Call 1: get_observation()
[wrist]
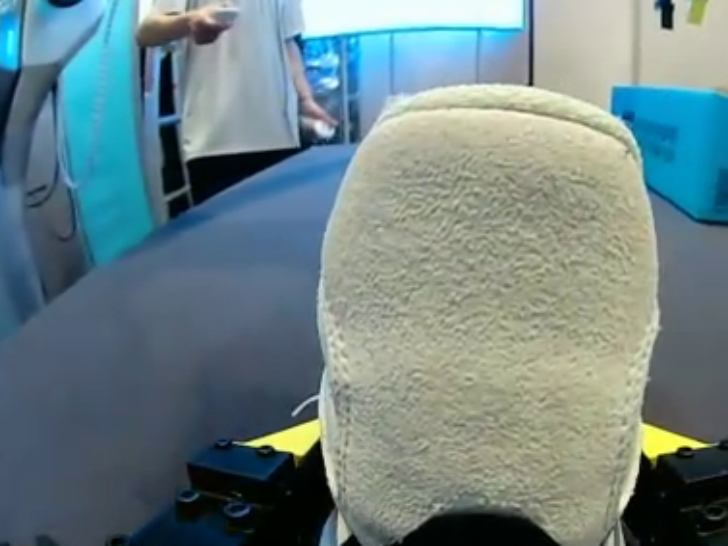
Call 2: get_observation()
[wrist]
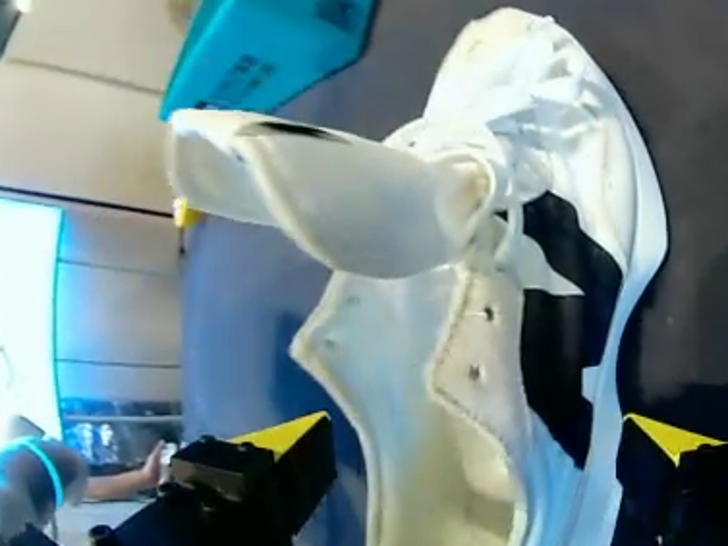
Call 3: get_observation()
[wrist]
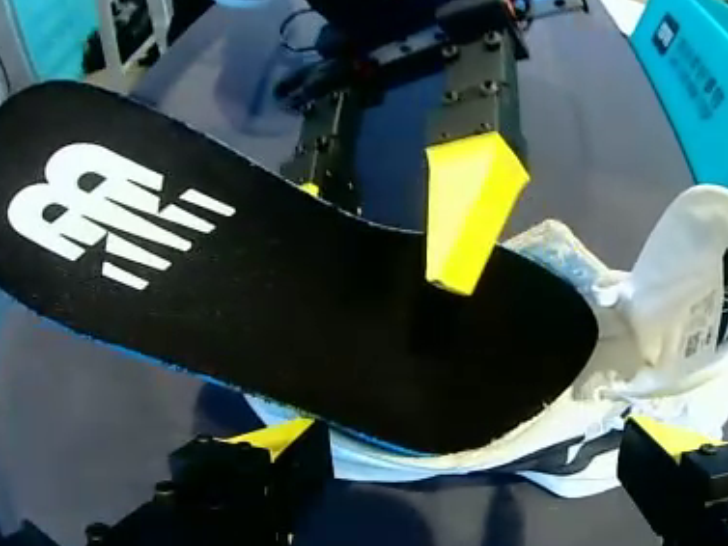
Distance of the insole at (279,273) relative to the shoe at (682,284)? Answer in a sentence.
The 3D distance between the shoe at (682,284) and the insole at (279,273) comes to 13.3 cm.
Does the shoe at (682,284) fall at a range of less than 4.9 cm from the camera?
no
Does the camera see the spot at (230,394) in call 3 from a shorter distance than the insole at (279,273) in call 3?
no
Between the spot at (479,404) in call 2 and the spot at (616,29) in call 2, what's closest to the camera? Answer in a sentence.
Measured from the camera, the closer of the spot at (479,404) in call 2 and the spot at (616,29) in call 2 is the spot at (479,404) in call 2.
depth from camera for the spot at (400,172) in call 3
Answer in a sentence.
Relative to the camera, the spot at (400,172) in call 3 sits at a depth of 31.0 cm.
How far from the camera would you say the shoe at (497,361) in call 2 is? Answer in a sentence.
The shoe at (497,361) in call 2 is at a depth of 9.9 cm.
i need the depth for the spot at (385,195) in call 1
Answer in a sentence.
The spot at (385,195) in call 1 is at a depth of 7.2 cm.
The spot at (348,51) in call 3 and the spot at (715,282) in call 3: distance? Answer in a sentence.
The distance separating the spot at (348,51) in call 3 and the spot at (715,282) in call 3 is roughly 16.1 cm.
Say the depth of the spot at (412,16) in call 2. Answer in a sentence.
The camera is separated from the spot at (412,16) in call 2 by 30.3 cm.
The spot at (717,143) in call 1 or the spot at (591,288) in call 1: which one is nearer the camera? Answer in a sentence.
Of the spot at (591,288) in call 1 and the spot at (717,143) in call 1, the one nearer the lens is the spot at (591,288) in call 1.
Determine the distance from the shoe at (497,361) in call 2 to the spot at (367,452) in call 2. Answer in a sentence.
The vector from the shoe at (497,361) in call 2 to the spot at (367,452) in call 2 has a length of 7.7 cm.
